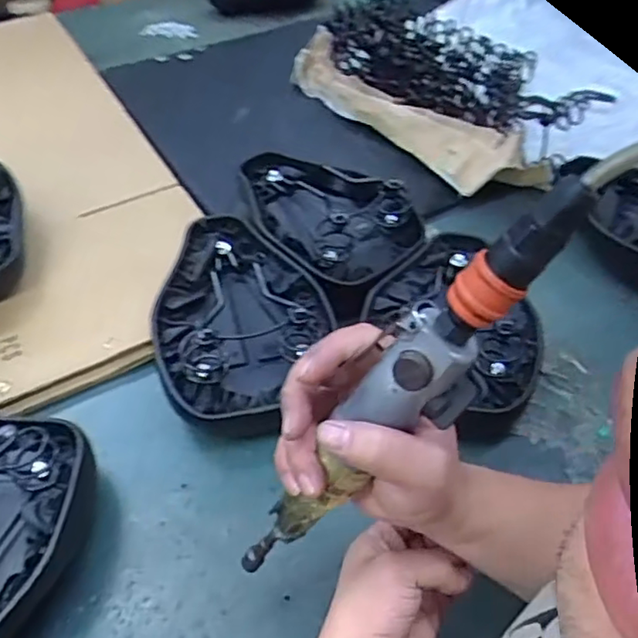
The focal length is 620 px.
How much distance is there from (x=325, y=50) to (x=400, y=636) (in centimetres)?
97.0

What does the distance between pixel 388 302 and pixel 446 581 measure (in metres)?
0.339

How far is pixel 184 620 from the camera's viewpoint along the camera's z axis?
1.730 feet

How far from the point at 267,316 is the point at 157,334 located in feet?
0.406

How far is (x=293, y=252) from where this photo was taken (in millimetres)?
735

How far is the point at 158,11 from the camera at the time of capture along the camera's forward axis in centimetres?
140.1

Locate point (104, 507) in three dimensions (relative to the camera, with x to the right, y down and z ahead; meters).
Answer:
(-0.208, 0.183, 0.602)

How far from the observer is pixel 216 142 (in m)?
1.232

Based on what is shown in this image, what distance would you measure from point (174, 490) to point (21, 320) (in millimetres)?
337

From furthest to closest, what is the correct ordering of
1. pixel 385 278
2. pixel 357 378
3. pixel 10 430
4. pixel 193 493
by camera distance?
pixel 385 278, pixel 193 493, pixel 10 430, pixel 357 378

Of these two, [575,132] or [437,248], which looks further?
[575,132]

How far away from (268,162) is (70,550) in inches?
21.11

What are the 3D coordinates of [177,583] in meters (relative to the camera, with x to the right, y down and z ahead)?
(-0.126, 0.236, 0.552)

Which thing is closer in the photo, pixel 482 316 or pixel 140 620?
pixel 482 316

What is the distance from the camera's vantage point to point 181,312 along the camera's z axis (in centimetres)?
67.3

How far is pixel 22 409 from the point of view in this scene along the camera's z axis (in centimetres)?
66.5

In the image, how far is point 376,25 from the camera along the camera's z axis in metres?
1.021

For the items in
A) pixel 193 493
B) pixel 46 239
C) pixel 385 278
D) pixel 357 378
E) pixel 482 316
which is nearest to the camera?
pixel 482 316

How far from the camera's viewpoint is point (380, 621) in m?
0.375

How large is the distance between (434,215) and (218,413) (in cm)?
44.4

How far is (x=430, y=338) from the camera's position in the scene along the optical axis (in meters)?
0.293

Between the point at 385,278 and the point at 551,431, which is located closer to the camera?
the point at 551,431

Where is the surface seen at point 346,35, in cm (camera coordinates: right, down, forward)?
(4.6, -47.7, 104.5)
